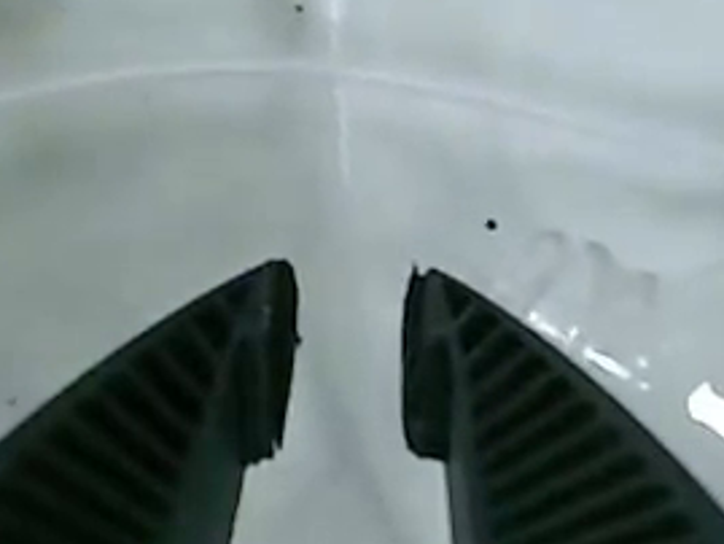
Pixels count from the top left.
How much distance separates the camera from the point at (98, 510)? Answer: I'd estimate 10.0 cm.
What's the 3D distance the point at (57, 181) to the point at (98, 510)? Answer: Looks like 5.6 cm.
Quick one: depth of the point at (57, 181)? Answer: Roughly 14.5 cm from the viewpoint.
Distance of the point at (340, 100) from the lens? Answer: The depth is 14.0 cm.
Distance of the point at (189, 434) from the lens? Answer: It's 11.1 cm away.
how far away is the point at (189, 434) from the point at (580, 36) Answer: I'd say 6.3 cm.
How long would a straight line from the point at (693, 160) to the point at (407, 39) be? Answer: I'd say 3.6 cm.
